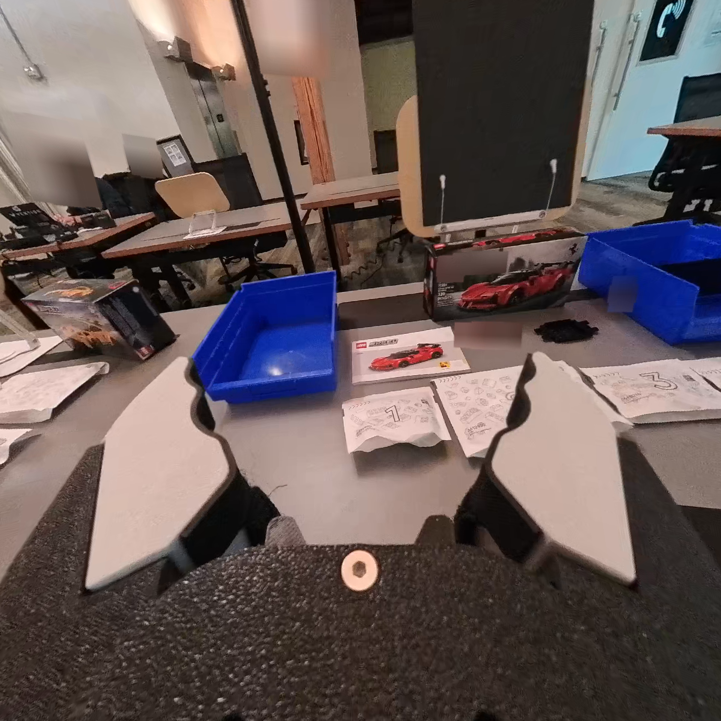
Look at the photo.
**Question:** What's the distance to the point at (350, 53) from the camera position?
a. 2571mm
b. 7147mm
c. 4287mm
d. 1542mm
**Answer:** c

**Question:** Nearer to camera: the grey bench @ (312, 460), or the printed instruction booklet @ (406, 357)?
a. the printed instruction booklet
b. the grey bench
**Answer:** b

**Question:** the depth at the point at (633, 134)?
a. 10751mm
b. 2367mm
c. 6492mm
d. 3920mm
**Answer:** d

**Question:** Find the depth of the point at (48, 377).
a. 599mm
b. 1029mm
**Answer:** a

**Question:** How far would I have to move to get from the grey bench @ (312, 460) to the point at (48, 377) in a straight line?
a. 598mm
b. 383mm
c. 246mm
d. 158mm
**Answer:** a

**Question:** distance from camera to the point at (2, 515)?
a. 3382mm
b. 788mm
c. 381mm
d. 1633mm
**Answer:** c

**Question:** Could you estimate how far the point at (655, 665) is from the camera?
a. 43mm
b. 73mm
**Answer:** a

